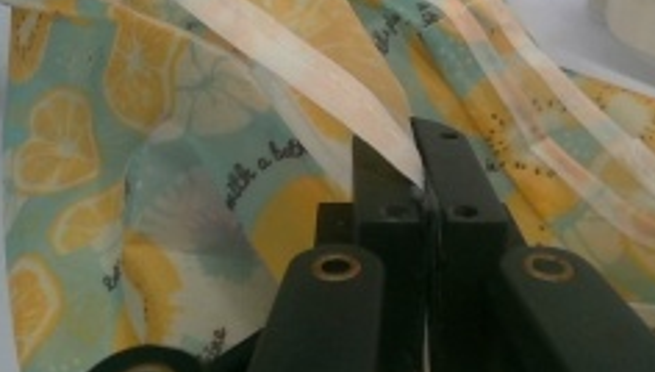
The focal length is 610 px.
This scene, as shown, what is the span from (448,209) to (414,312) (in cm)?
1.5

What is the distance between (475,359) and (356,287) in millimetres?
23

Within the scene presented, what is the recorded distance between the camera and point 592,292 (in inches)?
2.66

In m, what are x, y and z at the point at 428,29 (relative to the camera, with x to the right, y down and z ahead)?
(0.033, -0.050, 0.189)

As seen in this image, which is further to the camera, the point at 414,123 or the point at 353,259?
the point at 414,123

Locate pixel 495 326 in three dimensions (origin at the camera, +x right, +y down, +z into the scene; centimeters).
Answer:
(2.1, 1.7, 7.6)

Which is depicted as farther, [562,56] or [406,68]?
[562,56]

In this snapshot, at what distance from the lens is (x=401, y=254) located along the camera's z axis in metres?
0.083

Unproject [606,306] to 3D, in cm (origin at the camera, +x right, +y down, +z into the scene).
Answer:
(3.0, 1.3, 6.5)

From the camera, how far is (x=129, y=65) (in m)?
0.197

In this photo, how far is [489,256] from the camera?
0.078 m

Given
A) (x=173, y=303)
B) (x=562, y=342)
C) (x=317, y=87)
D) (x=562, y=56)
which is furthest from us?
(x=562, y=56)

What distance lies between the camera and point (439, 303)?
8.0 cm

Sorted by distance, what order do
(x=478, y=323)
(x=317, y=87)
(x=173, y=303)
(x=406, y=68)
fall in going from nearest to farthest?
(x=478, y=323) < (x=317, y=87) < (x=173, y=303) < (x=406, y=68)

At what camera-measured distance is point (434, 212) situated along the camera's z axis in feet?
0.277

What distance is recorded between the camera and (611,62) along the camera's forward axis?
0.251 meters

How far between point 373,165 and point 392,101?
0.022 meters

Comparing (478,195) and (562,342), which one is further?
(478,195)

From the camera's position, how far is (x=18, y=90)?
0.756 feet

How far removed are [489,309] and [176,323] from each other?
0.338ft

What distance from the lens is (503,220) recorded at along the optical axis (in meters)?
0.078

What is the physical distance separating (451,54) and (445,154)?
9.6cm
